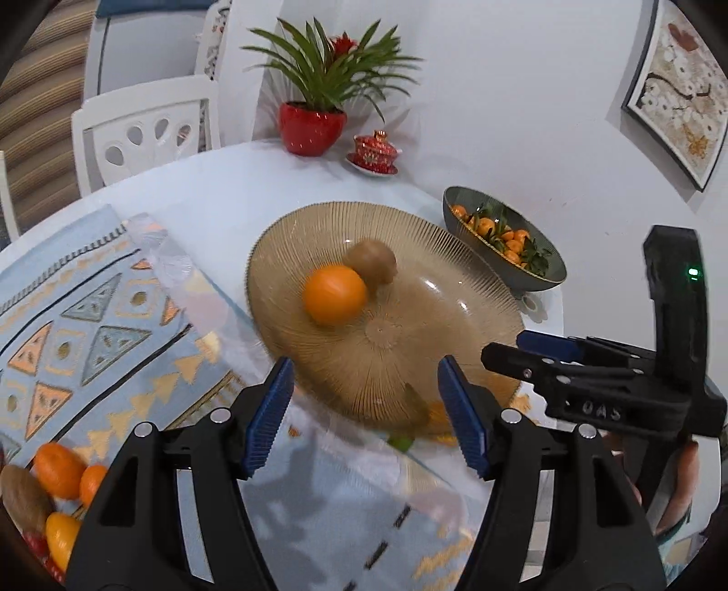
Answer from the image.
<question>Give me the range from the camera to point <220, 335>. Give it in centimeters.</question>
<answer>21.6 cm or so.</answer>
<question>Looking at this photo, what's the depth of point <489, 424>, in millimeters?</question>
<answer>About 71 mm.</answer>
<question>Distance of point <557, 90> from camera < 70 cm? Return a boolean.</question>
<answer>True</answer>
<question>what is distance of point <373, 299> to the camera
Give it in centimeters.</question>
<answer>31.5 cm from the camera.</answer>
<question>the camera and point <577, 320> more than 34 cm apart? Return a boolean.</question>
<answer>True</answer>
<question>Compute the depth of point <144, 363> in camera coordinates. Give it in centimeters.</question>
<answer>17.2 cm from the camera.</answer>
